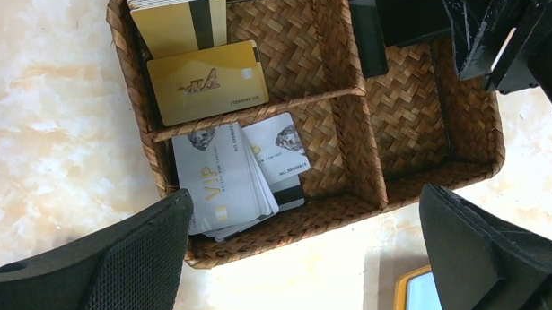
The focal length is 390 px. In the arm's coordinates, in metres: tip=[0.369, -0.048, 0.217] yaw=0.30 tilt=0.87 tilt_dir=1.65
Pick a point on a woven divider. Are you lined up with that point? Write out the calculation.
Woven divider: at (398, 132)
Going straight down, the gripper lands at: (257, 164)
Gap right in the image ≈ 0.137 m
Gap up in the image ≈ 0.028 m
Image right, in the arm's axes = (cos(yaw), sin(yaw)) = (cos(0.30), sin(0.30)) = (0.955, 0.296)
Image up, in the arm's axes = (-sin(yaw), cos(yaw)) = (-0.296, 0.955)
Move = gap right · image right + gap up · image up = 0.137 · (0.955, 0.296) + 0.028 · (-0.296, 0.955) = (0.123, 0.067) m
Goal = tip + move = (0.369, -0.048) + (0.123, 0.067) = (0.492, 0.019) m
Distance to move = √(0.123² + 0.067²) = 0.140 m
Lined up (within 0.02 m)? 0.140 ≥ 0.02, so no
